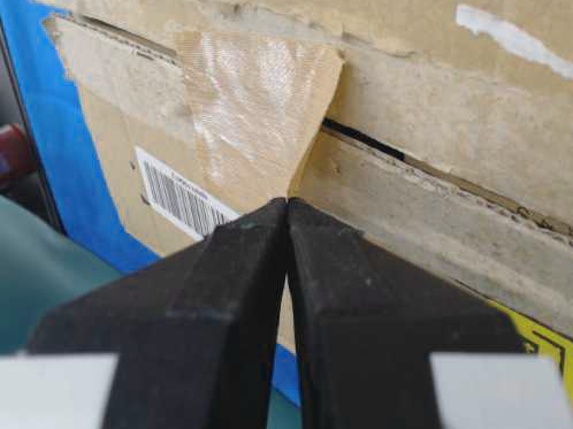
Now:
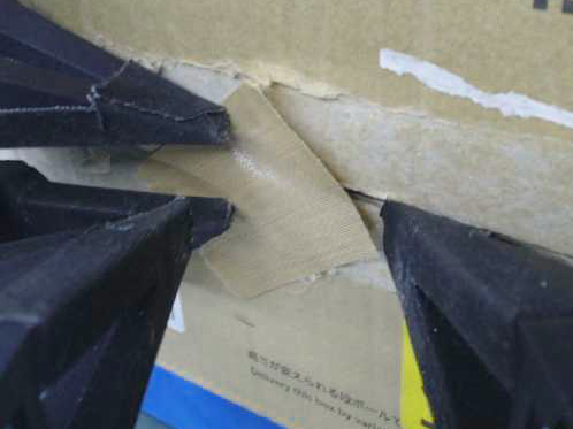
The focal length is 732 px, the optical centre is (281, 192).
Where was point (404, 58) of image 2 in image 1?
[482, 15]
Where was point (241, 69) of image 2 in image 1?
[316, 18]
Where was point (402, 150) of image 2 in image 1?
[471, 119]
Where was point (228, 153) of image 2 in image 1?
moved
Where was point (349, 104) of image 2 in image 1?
[421, 63]
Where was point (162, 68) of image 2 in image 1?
[243, 11]
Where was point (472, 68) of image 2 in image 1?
[554, 31]
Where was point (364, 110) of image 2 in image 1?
[435, 72]
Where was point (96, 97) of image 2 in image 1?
moved
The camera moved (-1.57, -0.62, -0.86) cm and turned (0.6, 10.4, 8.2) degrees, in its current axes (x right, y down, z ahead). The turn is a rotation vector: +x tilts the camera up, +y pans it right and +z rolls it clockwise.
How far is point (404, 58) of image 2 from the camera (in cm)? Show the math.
In image 1: (482, 15)
Lens distortion: small
With the camera's turn undone = (482, 15) rotated by (-0.6, -10.4, -8.2) degrees = (319, 11)
Shift in x = 319 - 404 = -85 px
Pixels from centre = 319 - 281 = 38 px
Depth = (focal length * move right - pixels from centre * move ahead) / shift = (732 * (-1.57) - 38 * (-0.86)) / (-85) = (-1149.24 - (-32.68)) / (-85) = -1116.56 / (-85) = 13.1 cm
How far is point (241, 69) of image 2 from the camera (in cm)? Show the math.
In image 1: (316, 18)
Lens distortion: small
With the camera's turn undone = (316, 18) rotated by (-0.6, -10.4, -8.2) degrees = (158, 31)
Shift in x = 158 - 241 = -83 px
Pixels from centre = 158 - 281 = -123 px
Depth = (focal length * move right - pixels from centre * move ahead) / shift = (732 * (-1.57) - (-123) * (-0.86)) / (-83) = (-1149.24 - 105.78) / (-83) = -1255.02 / (-83) = 15.1 cm
